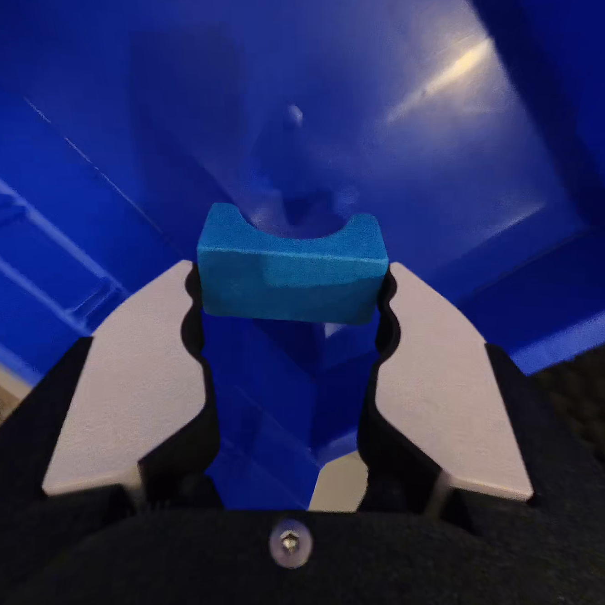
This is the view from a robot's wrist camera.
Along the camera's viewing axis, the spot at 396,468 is 7.1 cm out.
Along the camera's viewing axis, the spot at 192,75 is 15.6 cm out.
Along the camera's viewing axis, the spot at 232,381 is 18.7 cm out.
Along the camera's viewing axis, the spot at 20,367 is 11.8 cm out.
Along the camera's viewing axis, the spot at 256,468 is 17.5 cm out.
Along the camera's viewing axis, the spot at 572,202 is 17.2 cm out.
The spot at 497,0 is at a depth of 13.5 cm.
